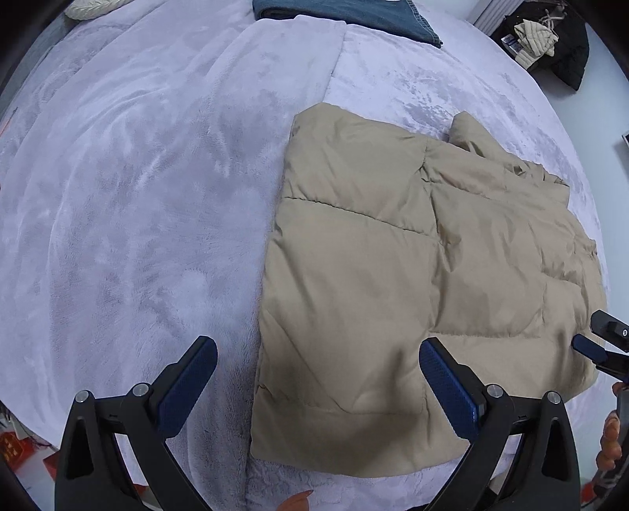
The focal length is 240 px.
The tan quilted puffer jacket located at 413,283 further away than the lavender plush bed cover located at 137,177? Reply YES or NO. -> NO.
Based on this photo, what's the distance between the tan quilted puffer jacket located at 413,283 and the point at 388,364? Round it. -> Just about 5 centimetres.
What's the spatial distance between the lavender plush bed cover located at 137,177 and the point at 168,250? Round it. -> I get 9 centimetres.
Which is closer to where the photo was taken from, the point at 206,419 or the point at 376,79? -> The point at 206,419, by the look of it.
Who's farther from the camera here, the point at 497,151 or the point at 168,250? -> The point at 497,151 is the more distant one.
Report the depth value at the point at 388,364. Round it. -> That's 12 centimetres.
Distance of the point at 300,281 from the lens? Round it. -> 13 centimetres from the camera.
